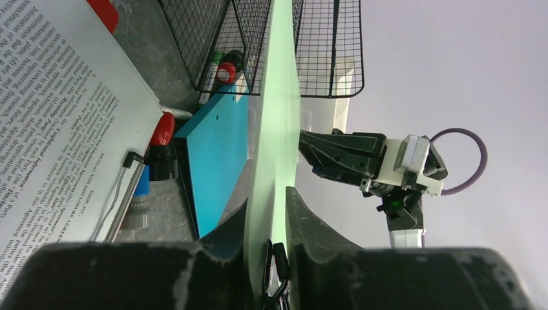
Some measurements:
far object the spot at pixel (54, 133) vs the spot at pixel (399, 221) ... The spot at pixel (399, 221)
the spot at pixel (4, 113) depth value ... 145 millimetres
the spot at pixel (66, 62) observed depth ... 172 millimetres
the spot at pixel (379, 95) range from camera ... 872 millimetres
